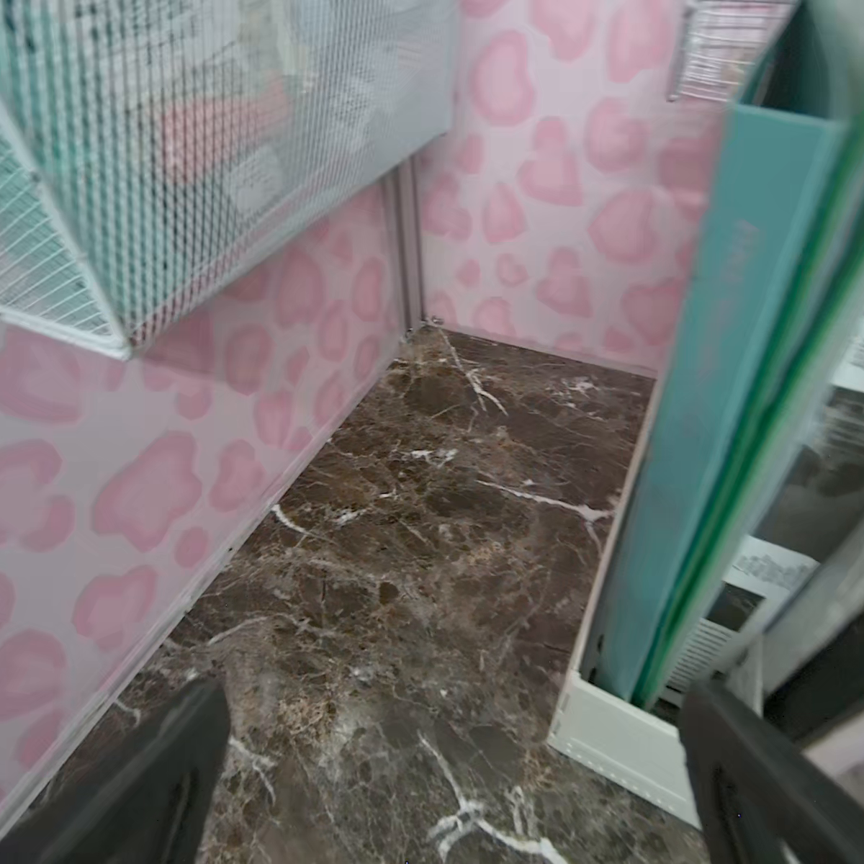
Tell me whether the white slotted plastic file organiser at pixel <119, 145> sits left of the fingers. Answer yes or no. yes
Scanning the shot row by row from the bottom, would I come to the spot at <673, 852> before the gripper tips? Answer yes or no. Yes.
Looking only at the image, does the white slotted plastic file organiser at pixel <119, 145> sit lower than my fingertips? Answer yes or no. No.
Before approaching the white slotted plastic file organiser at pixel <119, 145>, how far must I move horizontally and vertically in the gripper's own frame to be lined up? Shift 4.8in left and 3.7in up.
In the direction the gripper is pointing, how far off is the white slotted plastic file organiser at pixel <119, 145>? Around 5.4in to go.
